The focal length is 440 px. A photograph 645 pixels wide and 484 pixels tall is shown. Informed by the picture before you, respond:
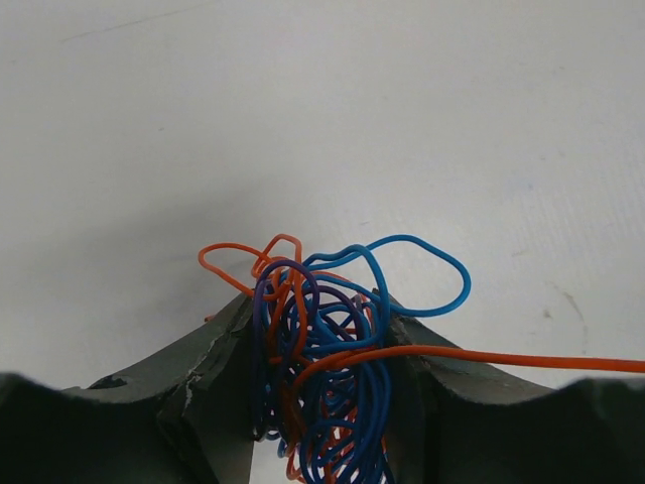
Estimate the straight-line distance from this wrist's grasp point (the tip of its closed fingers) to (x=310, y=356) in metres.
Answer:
0.027

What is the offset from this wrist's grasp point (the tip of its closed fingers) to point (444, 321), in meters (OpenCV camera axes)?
(0.067, 0.021, 0.083)

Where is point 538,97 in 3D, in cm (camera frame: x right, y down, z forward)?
(12.2, -8.2, 24.9)

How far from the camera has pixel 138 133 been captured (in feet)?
0.739

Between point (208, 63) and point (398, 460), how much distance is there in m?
0.213

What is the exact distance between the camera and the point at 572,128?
0.249 metres

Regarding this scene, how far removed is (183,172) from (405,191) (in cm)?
11.7

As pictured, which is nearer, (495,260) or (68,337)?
(68,337)

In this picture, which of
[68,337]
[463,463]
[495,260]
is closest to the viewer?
[463,463]

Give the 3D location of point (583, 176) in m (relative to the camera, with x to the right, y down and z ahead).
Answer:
(0.147, -0.037, 0.247)

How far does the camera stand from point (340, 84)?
238 millimetres

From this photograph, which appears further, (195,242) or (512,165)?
(512,165)

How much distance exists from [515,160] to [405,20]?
0.100 m

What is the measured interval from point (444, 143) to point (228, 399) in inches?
7.69

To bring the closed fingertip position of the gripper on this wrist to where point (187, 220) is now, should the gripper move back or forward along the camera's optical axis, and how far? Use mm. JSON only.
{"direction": "forward", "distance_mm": 75}

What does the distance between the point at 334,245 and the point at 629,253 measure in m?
0.169

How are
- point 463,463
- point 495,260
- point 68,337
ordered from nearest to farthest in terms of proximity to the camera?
point 463,463
point 68,337
point 495,260

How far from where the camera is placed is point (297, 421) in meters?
0.123

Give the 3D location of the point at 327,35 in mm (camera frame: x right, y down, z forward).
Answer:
(2, -113, 240)

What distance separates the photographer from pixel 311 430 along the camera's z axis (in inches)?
4.80

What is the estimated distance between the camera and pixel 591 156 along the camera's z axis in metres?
0.249

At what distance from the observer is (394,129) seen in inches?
9.39

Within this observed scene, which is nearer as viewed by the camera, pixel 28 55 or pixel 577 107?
pixel 28 55

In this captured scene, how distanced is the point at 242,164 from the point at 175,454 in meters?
0.183

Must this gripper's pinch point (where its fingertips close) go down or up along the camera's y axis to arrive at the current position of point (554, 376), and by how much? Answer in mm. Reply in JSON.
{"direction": "down", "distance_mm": 53}

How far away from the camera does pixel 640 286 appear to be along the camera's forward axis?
0.803ft

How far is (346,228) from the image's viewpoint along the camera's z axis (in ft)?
0.758
